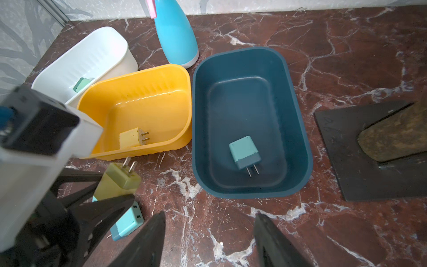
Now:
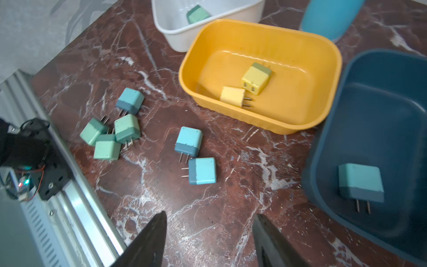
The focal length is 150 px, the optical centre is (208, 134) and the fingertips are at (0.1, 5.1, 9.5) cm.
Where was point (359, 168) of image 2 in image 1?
[237, 143]
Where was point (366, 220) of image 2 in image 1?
[263, 178]
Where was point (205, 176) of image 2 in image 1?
[126, 223]
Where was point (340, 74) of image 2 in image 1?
[192, 84]
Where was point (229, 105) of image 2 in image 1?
[128, 148]
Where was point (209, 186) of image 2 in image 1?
[139, 229]
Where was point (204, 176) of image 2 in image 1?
[124, 225]
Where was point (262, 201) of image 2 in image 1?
[187, 214]
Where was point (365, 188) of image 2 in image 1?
[245, 156]
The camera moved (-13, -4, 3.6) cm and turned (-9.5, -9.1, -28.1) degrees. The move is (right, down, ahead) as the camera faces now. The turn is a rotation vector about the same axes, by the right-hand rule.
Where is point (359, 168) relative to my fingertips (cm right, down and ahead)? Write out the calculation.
Match in image 1: (237, 143)
Lens distortion: small
Without the rotation = (237, 143) rotated by (9.5, 9.1, 28.1) degrees = (260, 138)
Shift in x = 260 - 359 = -99 px
Pixels from centre = 260 - 208 = 52 px
Depth = (focal length * move right - pixels from centre * move ahead) / shift = (150 * (-13) - 52 * 3.6) / (-99) = (-1950 - 187.2) / (-99) = -2137.2 / (-99) = 21.6 cm
Right of the camera: about 21.9 cm
Down from the camera: about 4.6 cm
From the fingertips = (right, down, depth) - fingertips = (21.9, 4.6, 21.6) - (0.1, 5.1, 9.5) = (21.8, -0.5, 12.1) cm
Between the fingers? no
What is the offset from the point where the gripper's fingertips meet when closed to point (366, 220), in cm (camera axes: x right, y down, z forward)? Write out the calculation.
Match in image 1: (263, 178)
Lens distortion: small
Without the rotation = (263, 178) rotated by (9.5, 9.1, 28.1) degrees = (265, 181)
Shift in x = 265 - 366 = -101 px
Pixels from centre = 265 - 208 = 57 px
Depth = (focal length * move right - pixels from centre * move ahead) / shift = (150 * (-13) - 57 * 3.6) / (-101) = (-1950 - 205.2) / (-101) = -2155.2 / (-101) = 21.3 cm
Right of the camera: about 22.6 cm
Down from the camera: about 11.4 cm
From the fingertips = (right, down, depth) - fingertips = (22.6, 11.4, 21.3) - (0.1, 5.1, 9.5) = (22.5, 6.3, 11.8) cm
Between the fingers? no
